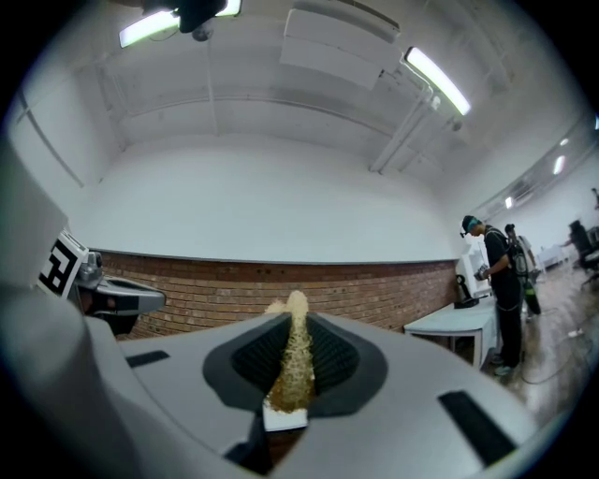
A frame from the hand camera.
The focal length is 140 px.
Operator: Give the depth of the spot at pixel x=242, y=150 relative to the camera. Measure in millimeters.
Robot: about 1371 millimeters
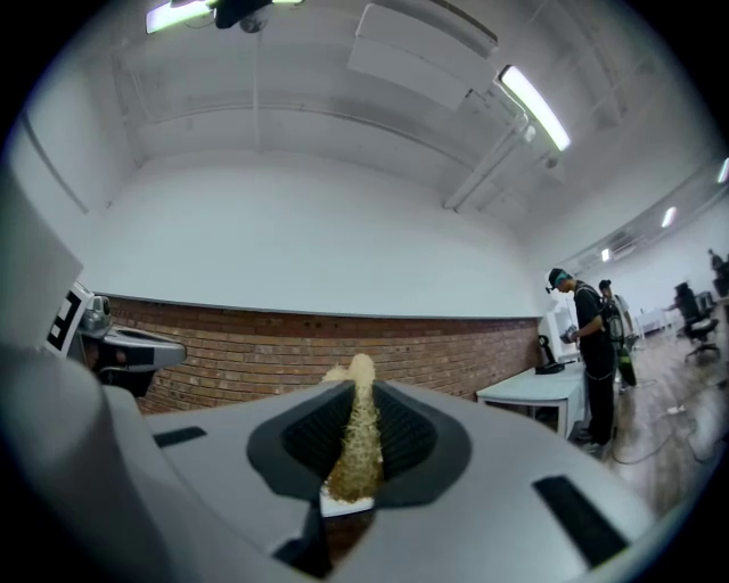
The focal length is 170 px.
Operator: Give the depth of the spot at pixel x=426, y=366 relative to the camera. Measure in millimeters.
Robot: about 1246 millimeters
